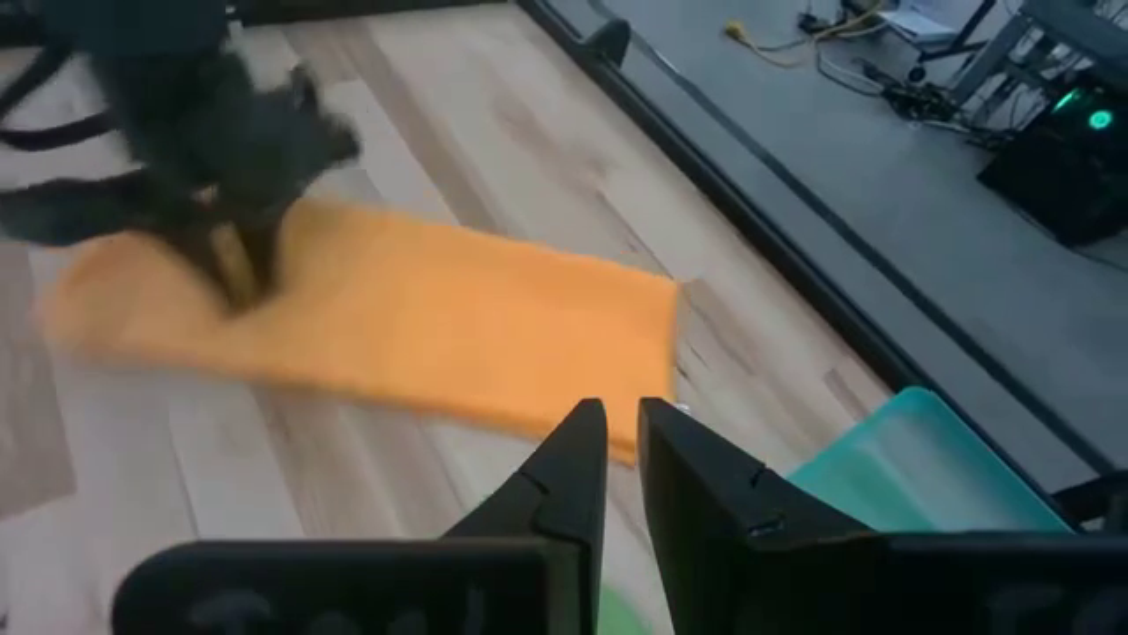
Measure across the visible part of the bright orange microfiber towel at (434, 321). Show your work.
True span ~ 39.5 cm
Edge pixels: (82, 252), (671, 368)
Apparent span = sqrt((671 - 82)**2 + (368 - 252)**2) = 600 px
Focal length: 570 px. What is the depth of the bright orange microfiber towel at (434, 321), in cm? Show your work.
Distance from the camera = focal length * true span / apparent span = 570 * 39.5 / 600 = 37.5 cm
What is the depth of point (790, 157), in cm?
218.8
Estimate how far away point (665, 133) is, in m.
0.554
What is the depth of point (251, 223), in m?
0.322
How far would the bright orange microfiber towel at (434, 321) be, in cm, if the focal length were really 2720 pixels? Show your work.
Distance from the camera = focal length * true span / apparent span = 2720 * 39.5 / 600 = 179.1 cm
